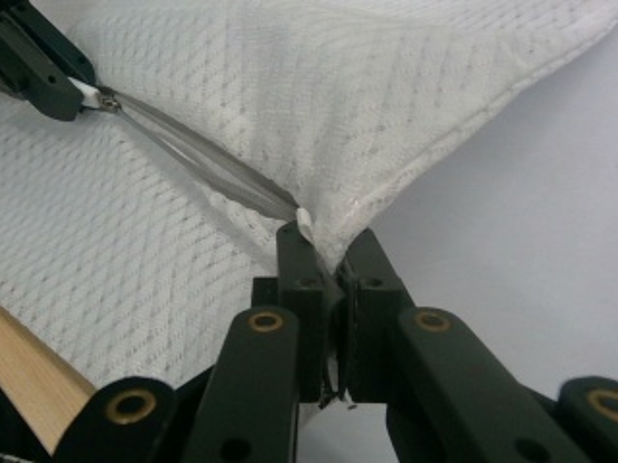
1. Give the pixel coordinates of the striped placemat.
I don't see any striped placemat in this image.
2. Between the surface at (551, 326) and the zipper at (196, 153), how far is it, in cm?
14.1 cm.
3. Does the surface at (420, 344) fall at a range of less than 10 cm from the camera?
Yes.
4. If I'm looking through this camera, how far away is the surface at (321, 238), in cm?
9.9 cm.
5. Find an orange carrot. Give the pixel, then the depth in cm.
This image doesn't seem to have an orange carrot in it.
